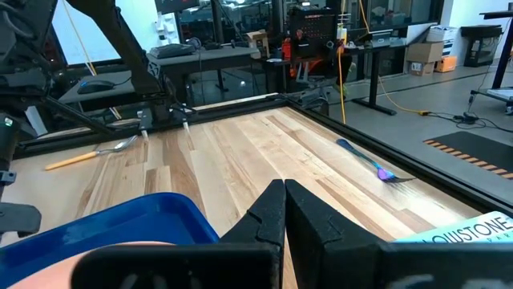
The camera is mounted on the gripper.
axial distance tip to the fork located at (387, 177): 268 mm
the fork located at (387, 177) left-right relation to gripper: right
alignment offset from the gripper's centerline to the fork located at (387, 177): 188 mm to the right and 133 mm down
